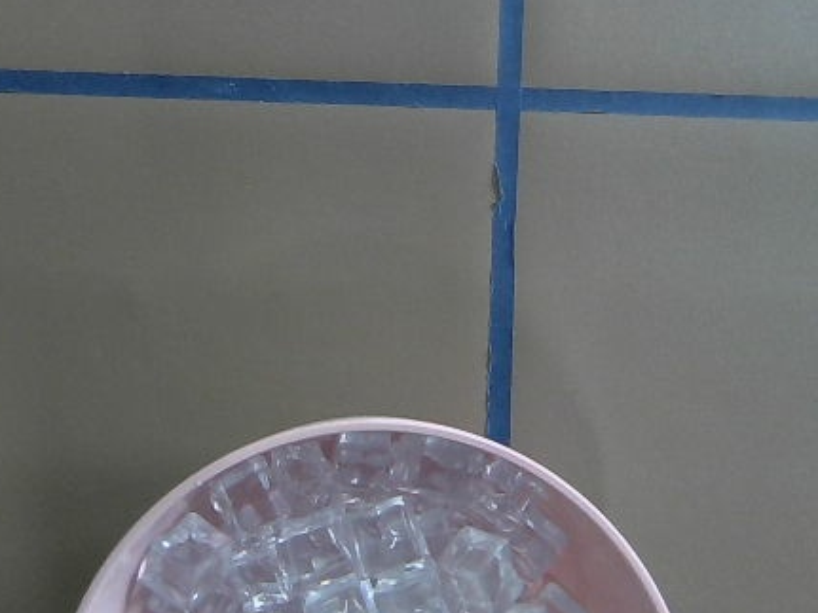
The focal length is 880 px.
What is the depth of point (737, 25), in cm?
37.9
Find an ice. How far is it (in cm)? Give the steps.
Location: (477, 560)
Opposite edges: (450, 585), (510, 563)
Size in pixels = √((510 - 450)² + (585 - 563)²) = 64 px
Physical size ≈ 2.3 cm
Distance from the camera = focal length · physical size / size in pixels = 880 · 2.3 / 64 = 31.6 cm
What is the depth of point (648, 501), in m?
0.373
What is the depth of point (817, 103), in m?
0.378
